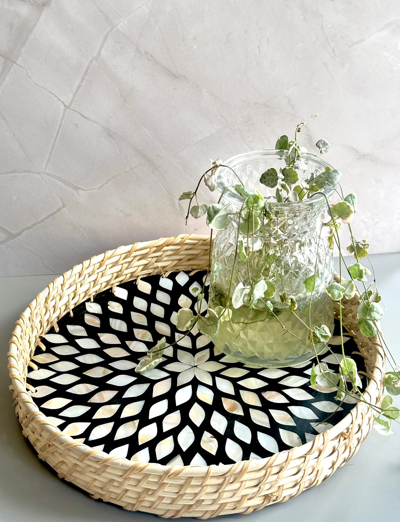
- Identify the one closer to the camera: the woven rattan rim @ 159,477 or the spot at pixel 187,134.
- the woven rattan rim @ 159,477
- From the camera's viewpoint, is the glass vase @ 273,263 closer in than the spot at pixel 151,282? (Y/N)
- Y
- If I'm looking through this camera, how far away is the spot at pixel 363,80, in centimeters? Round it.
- 74 cm
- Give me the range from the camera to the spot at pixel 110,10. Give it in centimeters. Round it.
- 69 cm
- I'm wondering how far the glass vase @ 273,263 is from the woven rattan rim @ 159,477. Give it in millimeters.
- 191 mm
